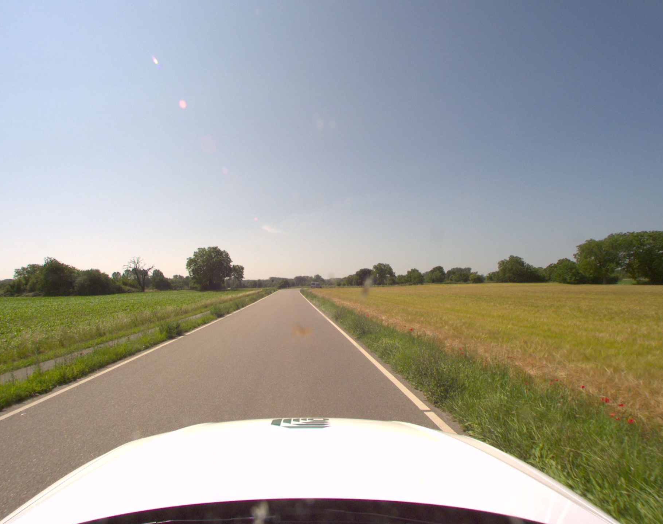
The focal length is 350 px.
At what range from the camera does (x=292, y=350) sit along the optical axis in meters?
8.32

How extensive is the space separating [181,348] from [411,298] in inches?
1304

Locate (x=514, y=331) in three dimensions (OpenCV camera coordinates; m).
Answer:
(6.23, 2.39, 12.84)

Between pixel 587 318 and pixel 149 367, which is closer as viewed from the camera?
pixel 149 367

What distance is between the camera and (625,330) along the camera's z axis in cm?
1351

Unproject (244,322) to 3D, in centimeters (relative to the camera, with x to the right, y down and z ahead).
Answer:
(-393, 265, 1526)

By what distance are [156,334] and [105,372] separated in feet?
12.7

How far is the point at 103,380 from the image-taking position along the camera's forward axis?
19.0 ft

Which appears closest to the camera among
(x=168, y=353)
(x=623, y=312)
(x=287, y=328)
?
(x=168, y=353)

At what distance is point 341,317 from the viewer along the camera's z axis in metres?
15.0

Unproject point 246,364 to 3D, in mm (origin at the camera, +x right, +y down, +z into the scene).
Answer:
(-1697, 1989, 6719)

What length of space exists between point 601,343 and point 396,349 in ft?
23.6

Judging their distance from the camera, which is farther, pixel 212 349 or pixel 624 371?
pixel 212 349

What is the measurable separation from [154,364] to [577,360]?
28.4 ft

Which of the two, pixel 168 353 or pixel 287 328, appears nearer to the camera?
pixel 168 353

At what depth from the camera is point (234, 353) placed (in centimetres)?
802

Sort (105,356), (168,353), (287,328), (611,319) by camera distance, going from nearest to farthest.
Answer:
(105,356), (168,353), (287,328), (611,319)

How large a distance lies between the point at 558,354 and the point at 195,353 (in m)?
8.23

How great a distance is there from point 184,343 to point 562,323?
15.4 m

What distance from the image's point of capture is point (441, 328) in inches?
512

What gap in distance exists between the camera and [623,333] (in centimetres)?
1281

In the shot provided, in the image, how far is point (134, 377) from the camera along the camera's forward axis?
5.85 m

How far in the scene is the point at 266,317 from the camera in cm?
1774
